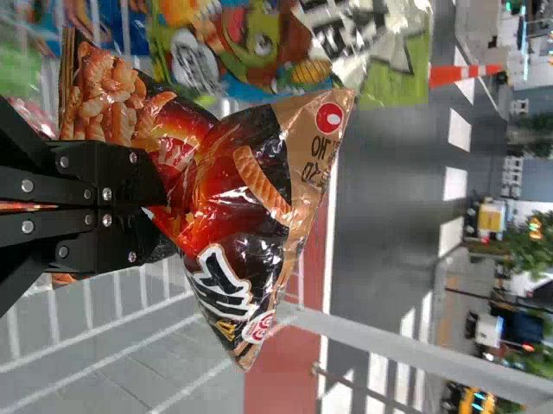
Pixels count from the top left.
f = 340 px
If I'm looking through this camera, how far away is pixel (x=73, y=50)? 7.8 in
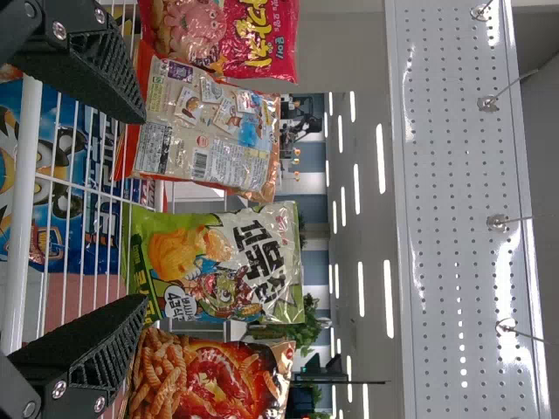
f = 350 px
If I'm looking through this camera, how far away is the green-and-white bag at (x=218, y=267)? 16.5 in
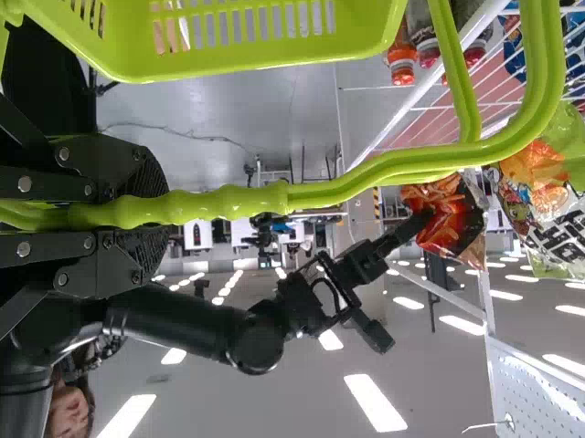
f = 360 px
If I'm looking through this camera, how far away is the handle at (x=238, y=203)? 5.7 in
